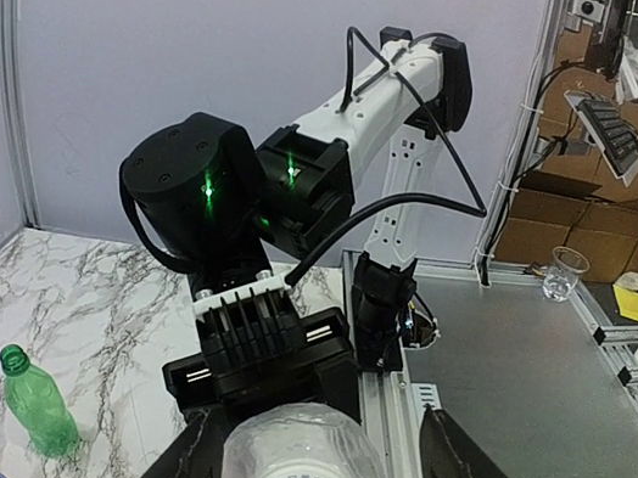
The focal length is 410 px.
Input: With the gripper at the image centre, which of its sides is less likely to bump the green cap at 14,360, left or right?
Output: Right.
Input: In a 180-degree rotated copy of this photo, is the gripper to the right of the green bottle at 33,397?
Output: No.
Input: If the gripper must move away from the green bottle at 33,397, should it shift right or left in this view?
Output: Right.
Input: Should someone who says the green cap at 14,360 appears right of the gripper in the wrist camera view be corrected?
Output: Yes.
